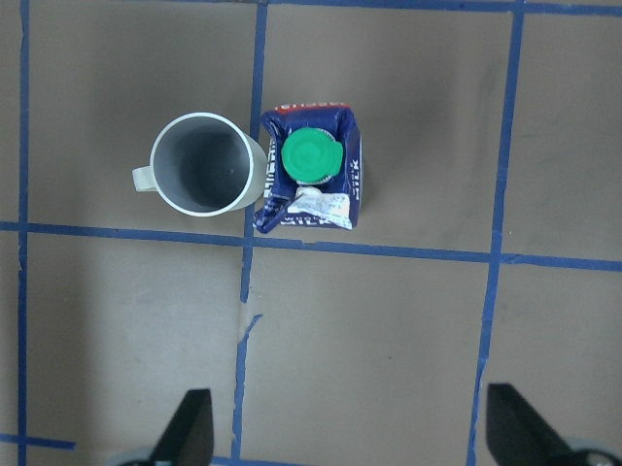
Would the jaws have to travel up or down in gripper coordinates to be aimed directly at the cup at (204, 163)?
Shift up.
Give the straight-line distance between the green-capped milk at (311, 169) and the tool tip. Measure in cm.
That's about 13.3cm.
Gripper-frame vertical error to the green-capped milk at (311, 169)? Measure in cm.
Shift 8.6cm up.
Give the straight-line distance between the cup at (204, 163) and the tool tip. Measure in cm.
That's about 33.9cm.
